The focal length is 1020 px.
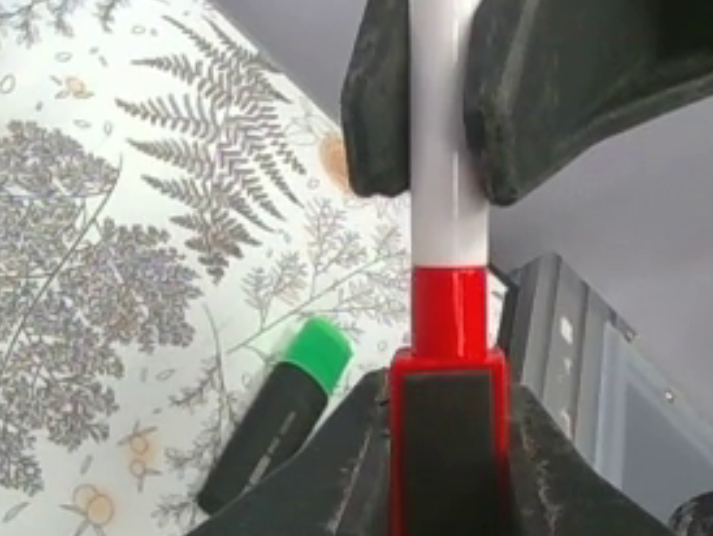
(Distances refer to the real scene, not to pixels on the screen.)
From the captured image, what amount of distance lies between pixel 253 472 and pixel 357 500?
285mm

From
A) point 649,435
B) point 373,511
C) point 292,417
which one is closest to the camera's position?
point 373,511

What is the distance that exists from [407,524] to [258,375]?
1.005 ft

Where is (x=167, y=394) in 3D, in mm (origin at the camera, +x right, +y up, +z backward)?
(-68, -46, -380)

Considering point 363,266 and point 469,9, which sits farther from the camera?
point 363,266

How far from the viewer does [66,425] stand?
0.34 metres

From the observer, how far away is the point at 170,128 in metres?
0.45

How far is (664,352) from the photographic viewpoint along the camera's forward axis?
0.68m

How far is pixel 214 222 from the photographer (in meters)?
0.44

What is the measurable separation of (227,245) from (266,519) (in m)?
0.35

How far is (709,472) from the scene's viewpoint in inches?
26.07

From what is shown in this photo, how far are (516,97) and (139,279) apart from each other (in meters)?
0.31

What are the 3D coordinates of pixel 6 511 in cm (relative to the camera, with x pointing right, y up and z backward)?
(-10.5, -7.3, -31.7)

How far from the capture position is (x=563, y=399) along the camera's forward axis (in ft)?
1.88

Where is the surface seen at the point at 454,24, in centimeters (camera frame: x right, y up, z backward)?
(1.1, 2.6, -11.0)

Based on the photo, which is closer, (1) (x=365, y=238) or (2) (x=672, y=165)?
(1) (x=365, y=238)

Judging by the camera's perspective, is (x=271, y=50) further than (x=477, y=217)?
Yes

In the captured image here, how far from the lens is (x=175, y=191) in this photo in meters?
0.43

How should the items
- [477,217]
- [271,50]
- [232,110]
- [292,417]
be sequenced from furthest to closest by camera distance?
1. [271,50]
2. [232,110]
3. [292,417]
4. [477,217]

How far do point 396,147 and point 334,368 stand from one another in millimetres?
315

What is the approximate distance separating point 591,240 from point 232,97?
0.26 metres

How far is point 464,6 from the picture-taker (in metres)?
0.11

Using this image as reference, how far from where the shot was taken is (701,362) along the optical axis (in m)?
0.68
